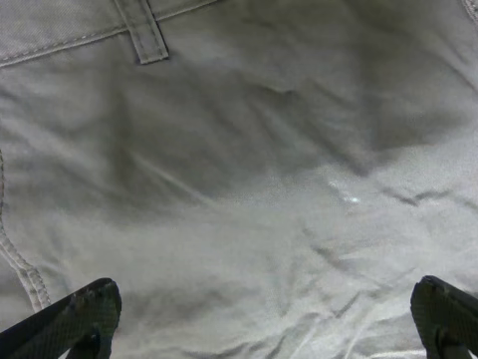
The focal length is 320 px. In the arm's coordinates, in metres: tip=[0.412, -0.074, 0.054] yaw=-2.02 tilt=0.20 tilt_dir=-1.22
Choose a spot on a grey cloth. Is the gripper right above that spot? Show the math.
Grey cloth: pixel (328, 154)
Spot straight below the gripper: (248, 210)
Error right in the picture: about 0.037 m
Error up in the picture: about 0.027 m
Picture right, in the arm's axes = (cos(yaw), sin(yaw)) = (cos(-2.02), sin(-2.02)) = (-0.434, -0.901)
Picture up, in the arm's axes = (-sin(yaw), cos(yaw)) = (0.901, -0.434)
Move = error right * picture right + error up * picture up = 0.037 * (-0.434, -0.901) + 0.027 * (0.901, -0.434) = (0.008, -0.045) m
Target = tip + move = (0.412, -0.074) + (0.008, -0.045) = (0.420, -0.119) m
Distance to move = sqrt(0.008^2 + (-0.045)^2) = 0.046 m
Lined up (within 0.02 m)? 0.046 >= 0.02, so no
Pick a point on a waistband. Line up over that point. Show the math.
Waistband: pixel (2, 33)
Spot straight below the gripper: (248, 210)
Error right in the picture: about -0.090 m
Error up in the picture: about 0.076 m
Picture right, in the arm's axes = (cos(yaw), sin(yaw)) = (cos(-2.02), sin(-2.02)) = (-0.434, -0.901)
Picture up, in the arm's axes = (-sin(yaw), cos(yaw)) = (0.901, -0.434)
Move = error right * picture right + error up * picture up = -0.090 * (-0.434, -0.901) + 0.076 * (0.901, -0.434) = (0.108, 0.048) m
Target = tip + move = (0.412, -0.074) + (0.108, 0.048) = (0.520, -0.026) m
Distance to move = sqrt(0.108^2 + 0.048^2) = 0.118 m
Lined up before moving (within 0.02 m)? 0.118 >= 0.02, so no
